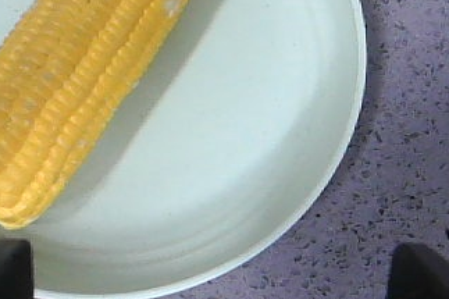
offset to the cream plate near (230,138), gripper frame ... Right: 0.7 cm, down: 3.5 cm, forward: 15.0 cm.
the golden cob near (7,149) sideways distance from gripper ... Left: 6.7 cm.
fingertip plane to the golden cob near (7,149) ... 10.5 cm.
